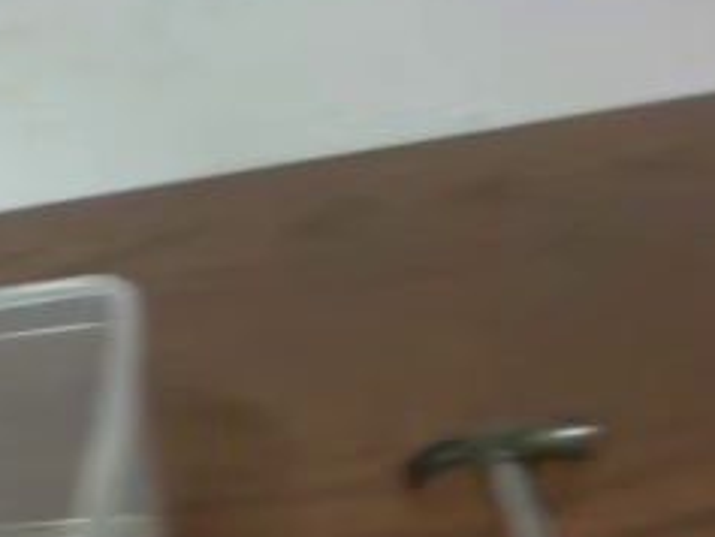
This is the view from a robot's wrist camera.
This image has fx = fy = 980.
Q1. Depth ordering question: the point at (318,260) in front of the point at (647,478) relative to the camera? Answer yes or no.
A1. No.

Q2. Find the distance between the point at (411,7) and the camera.
A2. 577 mm.

Q3. Along the viewing direction, how far away is the point at (300,309)?
A3. 468 mm.

Q4. Figure out the depth difference between the point at (191,28) and the closer point at (28,499)
A4. 221 mm.

Q5. What's the range from the camera to the point at (218,251)?
A5. 524 mm.

Q6. what is distance between the point at (318,260) and the point at (300,309)
A6. 43 mm.

